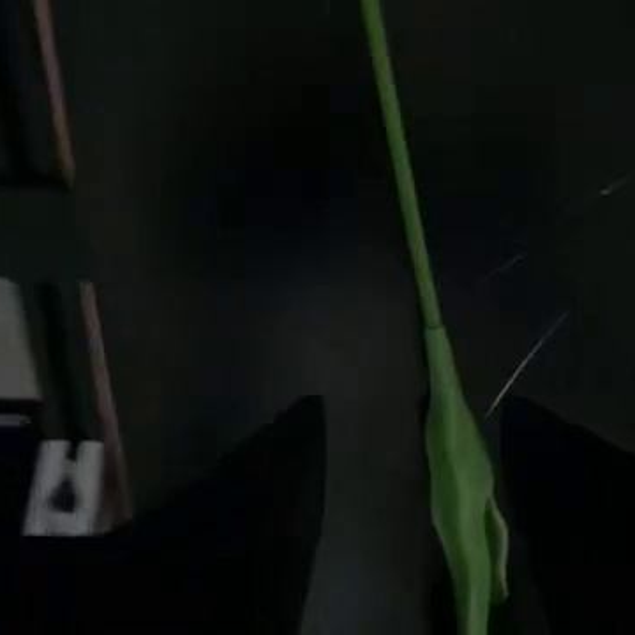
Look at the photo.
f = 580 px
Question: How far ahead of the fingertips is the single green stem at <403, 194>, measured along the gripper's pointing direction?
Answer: approx. 53 mm

